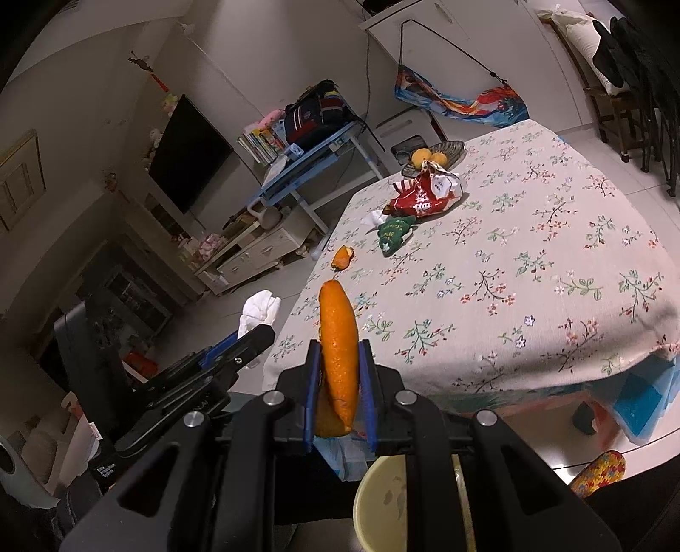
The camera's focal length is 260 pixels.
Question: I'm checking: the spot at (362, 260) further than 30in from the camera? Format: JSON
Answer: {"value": false}

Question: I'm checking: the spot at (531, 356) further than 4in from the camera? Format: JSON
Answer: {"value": true}

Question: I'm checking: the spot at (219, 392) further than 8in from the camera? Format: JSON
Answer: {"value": false}

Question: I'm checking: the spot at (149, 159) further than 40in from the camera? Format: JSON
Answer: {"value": true}

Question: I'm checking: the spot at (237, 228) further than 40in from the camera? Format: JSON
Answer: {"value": true}

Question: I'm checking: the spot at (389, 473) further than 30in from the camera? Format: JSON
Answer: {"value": false}

